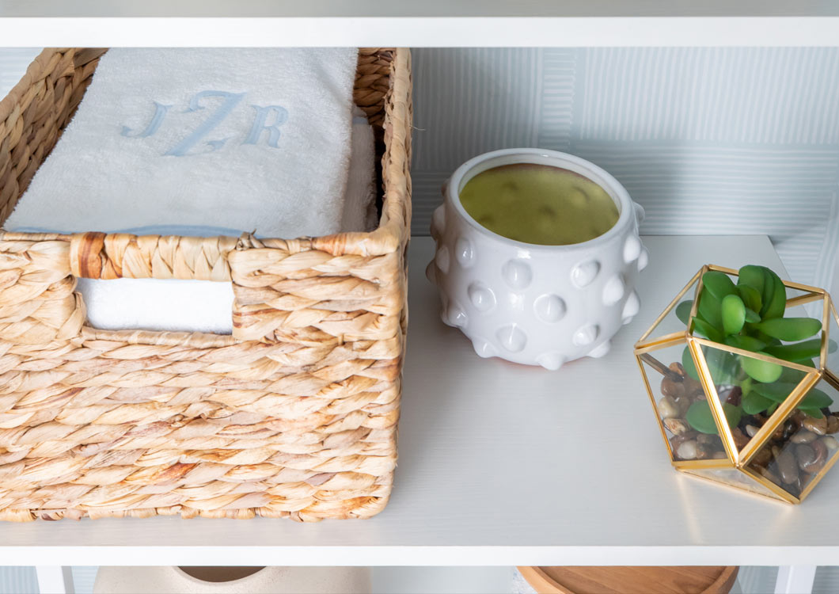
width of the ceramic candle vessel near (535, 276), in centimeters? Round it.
around 12 centimeters
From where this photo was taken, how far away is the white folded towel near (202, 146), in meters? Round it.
around 0.66 meters
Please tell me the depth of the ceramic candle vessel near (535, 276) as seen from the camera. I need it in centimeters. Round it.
around 69 centimeters
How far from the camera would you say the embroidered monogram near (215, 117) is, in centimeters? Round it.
around 68 centimeters
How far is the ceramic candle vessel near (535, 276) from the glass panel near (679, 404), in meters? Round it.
around 0.11 meters
